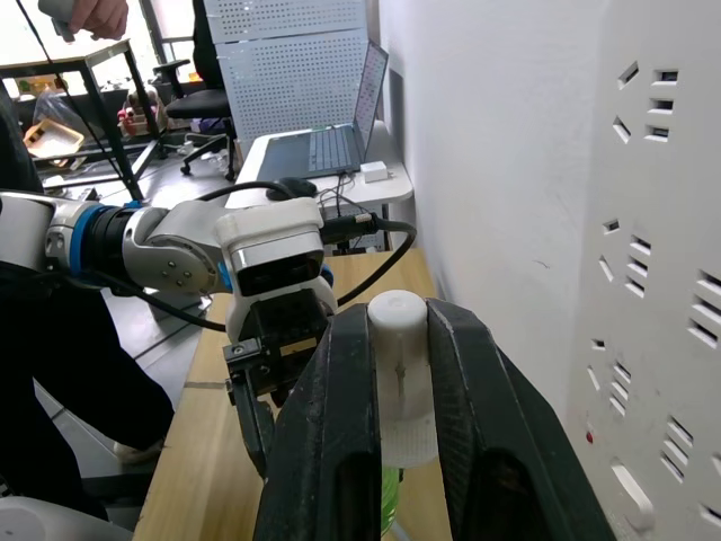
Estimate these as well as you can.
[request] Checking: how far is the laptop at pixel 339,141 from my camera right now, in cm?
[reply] 110.6
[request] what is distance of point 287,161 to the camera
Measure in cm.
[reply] 103.7
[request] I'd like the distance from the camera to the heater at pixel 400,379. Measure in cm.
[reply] 10.4
